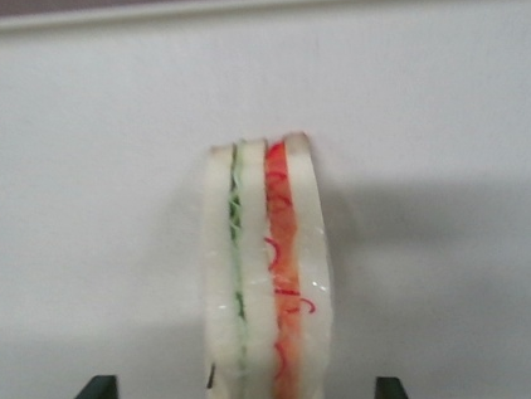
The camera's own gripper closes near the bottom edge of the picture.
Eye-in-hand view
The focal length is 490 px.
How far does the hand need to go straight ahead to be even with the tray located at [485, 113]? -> The forward distance from the fingertips along the approach axis to the tray located at [485, 113] is 8.1cm.
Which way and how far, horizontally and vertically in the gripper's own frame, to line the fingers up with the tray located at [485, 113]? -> To line the gripper up with the tray located at [485, 113] in its own frame, it should move 10.6cm to the right and 9.6cm up.
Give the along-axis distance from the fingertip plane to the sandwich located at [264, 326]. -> Only counting the approach direction, the sandwich located at [264, 326] is forward of the fingertip plane by 1.0cm.
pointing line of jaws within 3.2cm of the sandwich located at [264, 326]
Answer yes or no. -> Yes
